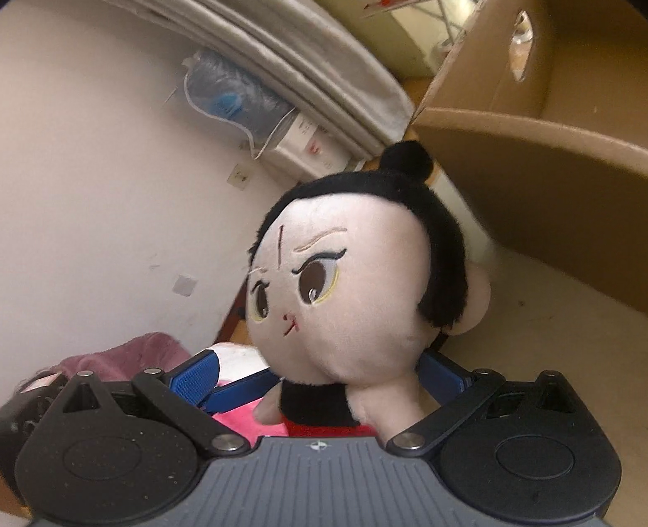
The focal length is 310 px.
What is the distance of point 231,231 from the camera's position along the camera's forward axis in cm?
127.2

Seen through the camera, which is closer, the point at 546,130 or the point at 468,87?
the point at 546,130

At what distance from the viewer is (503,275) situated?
18.0 cm

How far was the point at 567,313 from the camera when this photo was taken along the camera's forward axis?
141 mm

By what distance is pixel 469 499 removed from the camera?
37 millimetres

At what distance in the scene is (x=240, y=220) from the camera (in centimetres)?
127.3

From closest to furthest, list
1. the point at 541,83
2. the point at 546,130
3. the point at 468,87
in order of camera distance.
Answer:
1. the point at 546,130
2. the point at 468,87
3. the point at 541,83

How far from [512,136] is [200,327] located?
1.450 metres

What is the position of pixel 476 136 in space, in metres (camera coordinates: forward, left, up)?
(0.099, -0.056, 0.047)

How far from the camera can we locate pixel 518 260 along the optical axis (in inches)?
6.92

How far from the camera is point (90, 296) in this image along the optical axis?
1006 mm

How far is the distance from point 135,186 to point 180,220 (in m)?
0.231

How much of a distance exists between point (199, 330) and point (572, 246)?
1452 mm

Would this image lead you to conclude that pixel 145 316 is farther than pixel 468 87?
Yes

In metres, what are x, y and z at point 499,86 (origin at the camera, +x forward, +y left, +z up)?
(0.138, -0.101, 0.103)

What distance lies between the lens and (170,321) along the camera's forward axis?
49.23 inches

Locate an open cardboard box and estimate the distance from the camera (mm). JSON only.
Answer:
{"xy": [529, 161], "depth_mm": 88}

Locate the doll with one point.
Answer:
(355,294)

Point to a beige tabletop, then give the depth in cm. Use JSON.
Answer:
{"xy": [529, 348], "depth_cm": 15.2}

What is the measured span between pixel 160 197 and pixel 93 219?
11.18 inches
